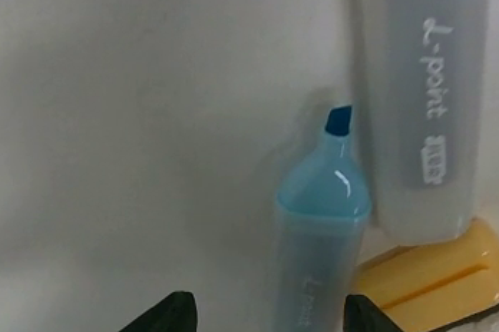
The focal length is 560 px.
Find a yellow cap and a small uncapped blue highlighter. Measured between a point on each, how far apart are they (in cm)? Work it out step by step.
Yellow cap: pixel (436, 279), depth ≈ 15.1 cm
Small uncapped blue highlighter: pixel (311, 274), depth ≈ 14.3 cm
Gap in the image plane ≈ 3.4 cm
Depth gap = 15.1 − 14.3 = 0.8 cm
Distance = √(gap in the image plane² + depth gap²) = √(3.4² + 0.8²) = 3.5 cm
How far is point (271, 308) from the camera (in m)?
0.155
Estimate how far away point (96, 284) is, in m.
0.165
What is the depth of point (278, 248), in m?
0.141
